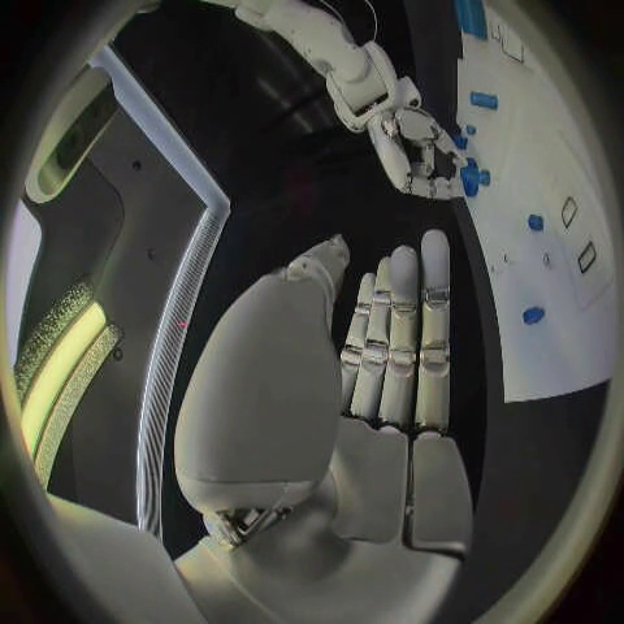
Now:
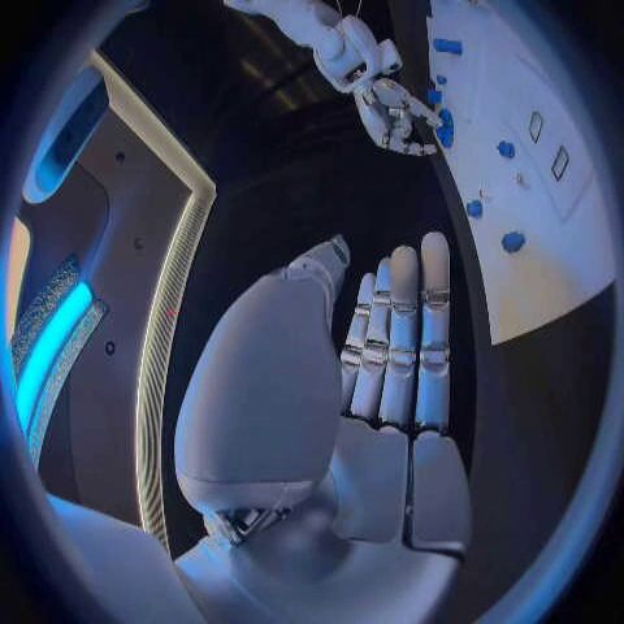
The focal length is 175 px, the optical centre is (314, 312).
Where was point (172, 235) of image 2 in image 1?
[185, 248]
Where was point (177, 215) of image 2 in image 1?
[191, 228]
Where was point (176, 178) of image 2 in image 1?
[190, 191]
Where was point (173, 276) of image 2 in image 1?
[184, 289]
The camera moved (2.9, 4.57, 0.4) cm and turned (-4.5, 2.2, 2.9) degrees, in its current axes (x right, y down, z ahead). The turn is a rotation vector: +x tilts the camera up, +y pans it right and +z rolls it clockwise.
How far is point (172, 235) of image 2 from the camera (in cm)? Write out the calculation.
In image 1: (185, 248)
Lens distortion: too large to triangulate
Depth ≈ 115.8 cm
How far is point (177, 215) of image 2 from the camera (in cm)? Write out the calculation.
In image 1: (191, 228)
Lens distortion: too large to triangulate
Depth ≈ 118.4 cm
